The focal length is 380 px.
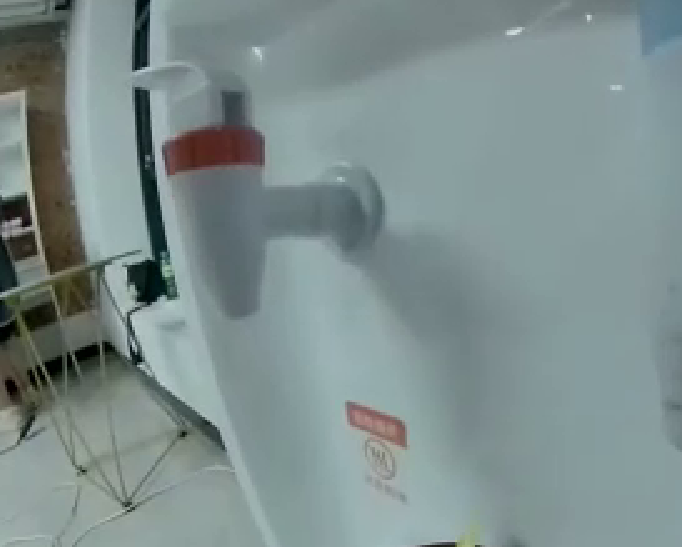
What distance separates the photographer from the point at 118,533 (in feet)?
3.343

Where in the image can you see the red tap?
(226, 198)

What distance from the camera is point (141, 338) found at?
1967mm

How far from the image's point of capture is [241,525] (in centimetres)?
95.4

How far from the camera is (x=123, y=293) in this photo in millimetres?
2351

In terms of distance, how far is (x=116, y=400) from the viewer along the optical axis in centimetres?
208.5

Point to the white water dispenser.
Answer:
(480,350)

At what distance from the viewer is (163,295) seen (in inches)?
90.32

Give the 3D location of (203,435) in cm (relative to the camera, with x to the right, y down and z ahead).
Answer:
(-59.8, 62.3, 150.6)

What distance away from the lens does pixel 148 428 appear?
167.5 cm

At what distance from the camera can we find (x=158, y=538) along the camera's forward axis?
0.967m

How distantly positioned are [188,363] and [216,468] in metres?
0.389

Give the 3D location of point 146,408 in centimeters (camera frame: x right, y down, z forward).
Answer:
(-103.8, 61.6, 189.8)
